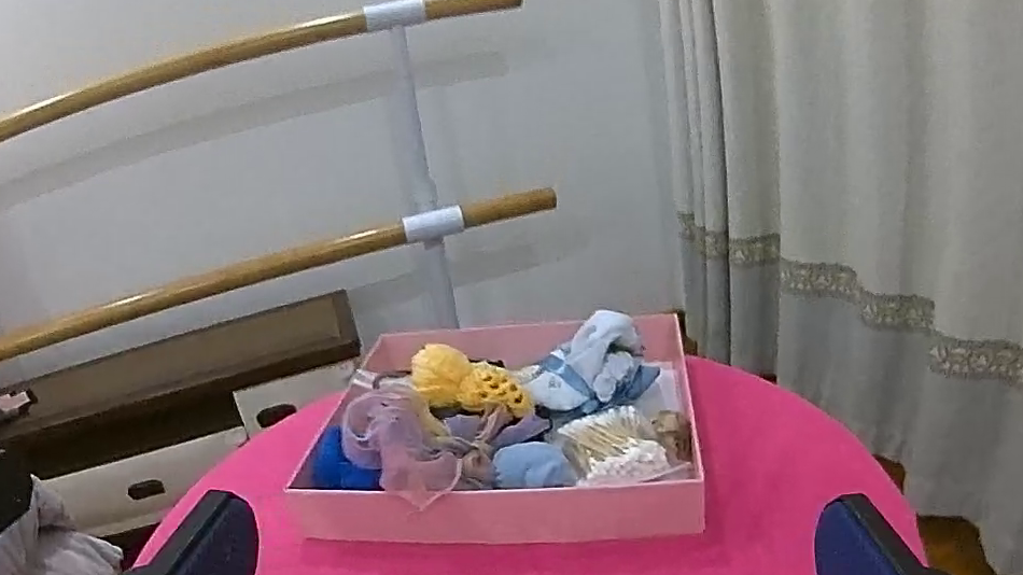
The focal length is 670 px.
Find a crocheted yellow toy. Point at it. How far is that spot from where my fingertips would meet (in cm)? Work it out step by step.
Where the fingertips would meet: pixel (538, 495), depth ≈ 12.9 cm
Crocheted yellow toy: pixel (440, 370), depth ≈ 52.0 cm
Forward = object depth - fingertip depth = 52.0 - 12.9 = 39.1 cm
Right of the fingertips ≈ -7.4 cm
Down from the fingertips ≈ 1.0 cm
Straight-line distance = √(forward² + right² + down²) = √(39.1² + (-7.4)² + 1.0²) = 39.8 cm
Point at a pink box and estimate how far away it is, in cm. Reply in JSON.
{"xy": [661, 507], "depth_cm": 40.8}
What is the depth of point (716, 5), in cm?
136.8
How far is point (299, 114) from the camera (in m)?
1.573
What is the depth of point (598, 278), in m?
2.094
